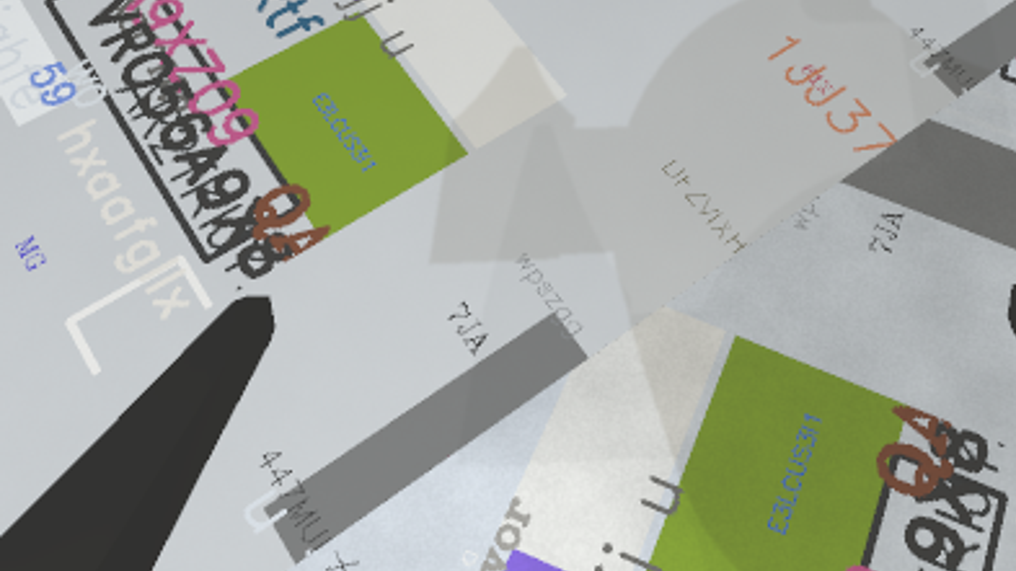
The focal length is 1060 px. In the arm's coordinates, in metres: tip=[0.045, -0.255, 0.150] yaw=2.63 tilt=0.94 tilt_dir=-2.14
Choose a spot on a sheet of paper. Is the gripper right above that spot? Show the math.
Sheet of paper: pixel (443, 60)
Where the gripper would land if lowered straight down: (607, 502)
Error right in the image ~ -0.040 m
Error up in the image ~ 0.102 m
Image right, in the arm's axes = (cos(yaw), sin(yaw)) = (cos(2.63), sin(2.63)) = (-0.872, 0.490)
Image up, in the arm's axes = (-sin(yaw), cos(yaw)) = (-0.490, -0.872)
Move = error right * image right + error up * image up = -0.040 * (-0.872, 0.490) + 0.102 * (-0.490, -0.872) = (-0.015, -0.109) m
Target = tip + move = (0.045, -0.255) + (-0.015, -0.109) = (0.030, -0.364) m
Distance to move = sqrt((-0.015)**2 + (-0.109)**2) = 0.110 m
Lined up (within 0.02 m)? 0.110 >= 0.02, so no
